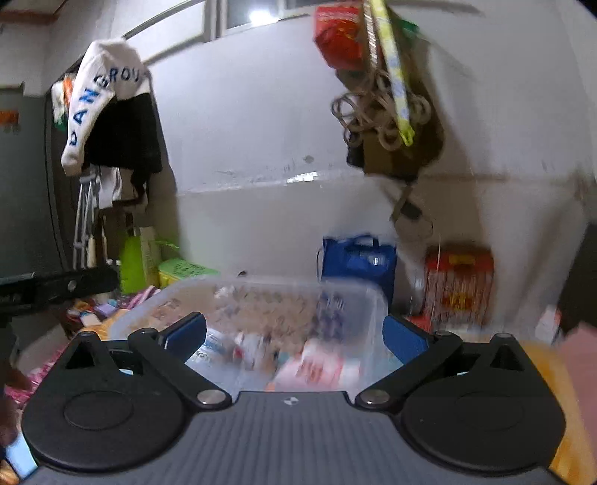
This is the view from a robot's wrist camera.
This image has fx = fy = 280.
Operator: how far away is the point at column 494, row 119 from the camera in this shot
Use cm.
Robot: 70.0 centimeters
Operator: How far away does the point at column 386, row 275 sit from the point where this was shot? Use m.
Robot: 0.830 meters
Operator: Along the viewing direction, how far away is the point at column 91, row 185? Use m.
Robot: 1.259 meters
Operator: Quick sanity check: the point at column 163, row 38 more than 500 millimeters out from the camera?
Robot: yes
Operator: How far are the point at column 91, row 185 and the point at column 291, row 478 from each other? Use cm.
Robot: 175.4 centimeters
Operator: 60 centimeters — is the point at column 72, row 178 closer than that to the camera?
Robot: no
